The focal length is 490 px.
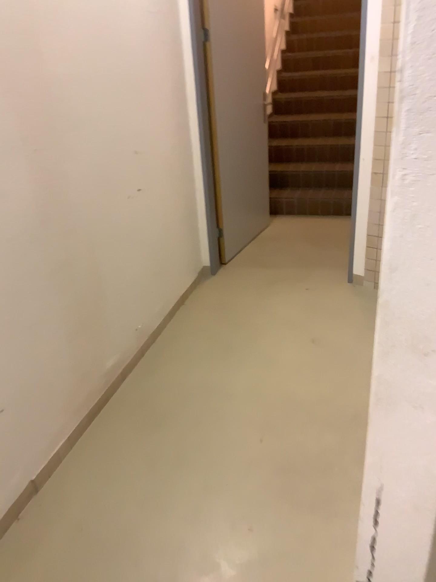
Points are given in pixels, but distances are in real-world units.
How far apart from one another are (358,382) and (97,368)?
1180mm

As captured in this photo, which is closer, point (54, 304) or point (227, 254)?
point (54, 304)

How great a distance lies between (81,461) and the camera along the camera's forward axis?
74.8 inches

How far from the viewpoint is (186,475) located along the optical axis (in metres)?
1.80

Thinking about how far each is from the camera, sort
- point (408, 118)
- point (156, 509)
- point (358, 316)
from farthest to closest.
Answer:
1. point (358, 316)
2. point (156, 509)
3. point (408, 118)

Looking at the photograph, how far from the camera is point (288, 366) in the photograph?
237 centimetres

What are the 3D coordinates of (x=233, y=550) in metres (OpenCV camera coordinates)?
(0.05, 0.82, 1.51)

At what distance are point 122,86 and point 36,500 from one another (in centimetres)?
174

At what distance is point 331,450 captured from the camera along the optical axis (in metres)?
1.85

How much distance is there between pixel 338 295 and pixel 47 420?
1.86 m

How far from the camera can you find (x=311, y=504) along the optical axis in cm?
164

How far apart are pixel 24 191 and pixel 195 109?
168cm

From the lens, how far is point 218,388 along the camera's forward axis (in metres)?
2.26

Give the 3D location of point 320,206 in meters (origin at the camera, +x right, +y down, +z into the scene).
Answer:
(0.92, -0.69, 4.35)

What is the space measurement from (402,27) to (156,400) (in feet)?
6.31

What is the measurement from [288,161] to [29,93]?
3.43m

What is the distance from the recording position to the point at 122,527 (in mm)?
1618

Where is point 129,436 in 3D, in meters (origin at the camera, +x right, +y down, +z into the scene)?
(-0.36, 0.63, 2.01)

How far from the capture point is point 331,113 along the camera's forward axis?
4598 millimetres

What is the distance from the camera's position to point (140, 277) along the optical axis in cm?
254

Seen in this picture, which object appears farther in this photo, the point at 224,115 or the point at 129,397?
the point at 224,115

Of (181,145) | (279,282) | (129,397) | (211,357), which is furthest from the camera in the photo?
(279,282)

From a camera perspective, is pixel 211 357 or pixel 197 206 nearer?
pixel 211 357
